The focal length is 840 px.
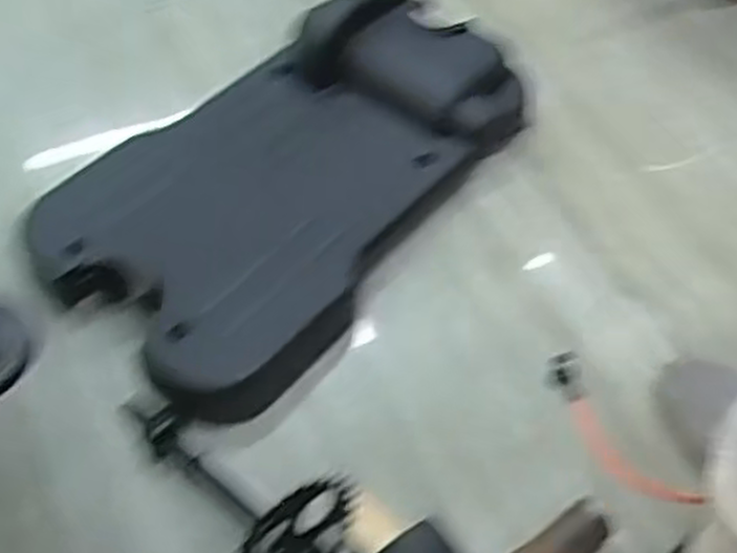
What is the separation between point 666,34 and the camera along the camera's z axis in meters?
0.950

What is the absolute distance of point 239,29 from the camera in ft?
3.118

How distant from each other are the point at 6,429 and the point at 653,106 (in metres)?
0.691

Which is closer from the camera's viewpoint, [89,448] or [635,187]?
[89,448]

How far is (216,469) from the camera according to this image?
24.62 inches

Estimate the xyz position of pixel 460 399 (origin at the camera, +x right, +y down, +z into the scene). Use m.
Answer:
(0.075, 0.100, 0.687)

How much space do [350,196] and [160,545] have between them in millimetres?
326

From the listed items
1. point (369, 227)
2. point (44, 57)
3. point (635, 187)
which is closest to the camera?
point (369, 227)

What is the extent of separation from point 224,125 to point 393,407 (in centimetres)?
33.0

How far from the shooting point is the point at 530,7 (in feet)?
3.152

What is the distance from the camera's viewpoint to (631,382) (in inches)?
27.97

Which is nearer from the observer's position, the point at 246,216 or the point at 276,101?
the point at 246,216

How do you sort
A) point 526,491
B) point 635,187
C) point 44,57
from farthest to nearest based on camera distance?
point 44,57
point 635,187
point 526,491

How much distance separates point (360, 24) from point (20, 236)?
1.249 ft

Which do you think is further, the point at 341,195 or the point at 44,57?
the point at 44,57

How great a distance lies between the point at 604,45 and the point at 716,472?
0.693m

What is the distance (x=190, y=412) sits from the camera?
66.9 centimetres

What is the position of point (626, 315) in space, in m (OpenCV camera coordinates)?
(0.229, 0.034, 0.742)

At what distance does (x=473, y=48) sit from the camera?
83.5cm

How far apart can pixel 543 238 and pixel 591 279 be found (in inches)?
2.34

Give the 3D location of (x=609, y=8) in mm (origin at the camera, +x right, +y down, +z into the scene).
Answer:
(285, -316, 972)

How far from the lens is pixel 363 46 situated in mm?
831

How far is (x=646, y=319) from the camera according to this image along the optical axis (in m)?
0.738
